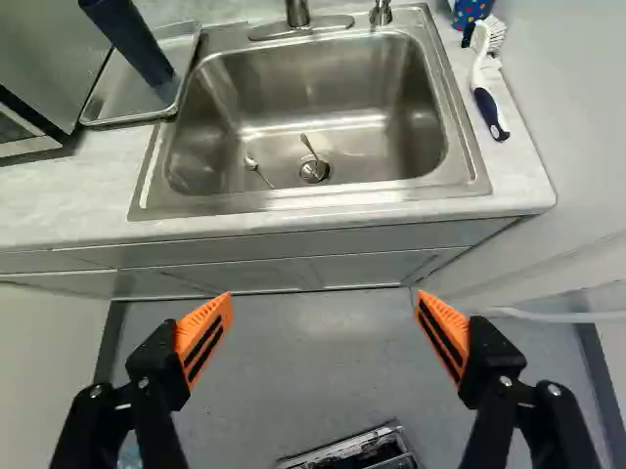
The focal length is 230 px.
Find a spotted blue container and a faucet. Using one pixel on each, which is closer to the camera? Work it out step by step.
Spotted blue container: pixel (474, 14), depth ≈ 45.9 cm
Faucet: pixel (381, 15), depth ≈ 51.2 cm
Depths: 45.9 < 51.2
Answer: spotted blue container
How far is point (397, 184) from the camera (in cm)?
39.3
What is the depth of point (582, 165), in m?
0.346
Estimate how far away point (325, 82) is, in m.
0.590
